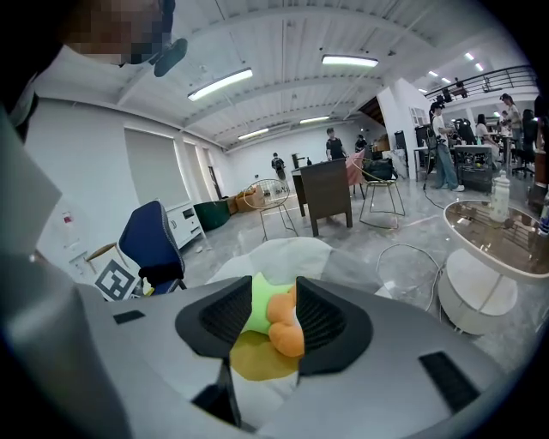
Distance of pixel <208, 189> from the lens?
3.85 m
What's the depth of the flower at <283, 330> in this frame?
0.34 m
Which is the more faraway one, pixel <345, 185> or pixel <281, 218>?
pixel <281, 218>
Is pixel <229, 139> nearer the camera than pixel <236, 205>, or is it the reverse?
pixel <236, 205>
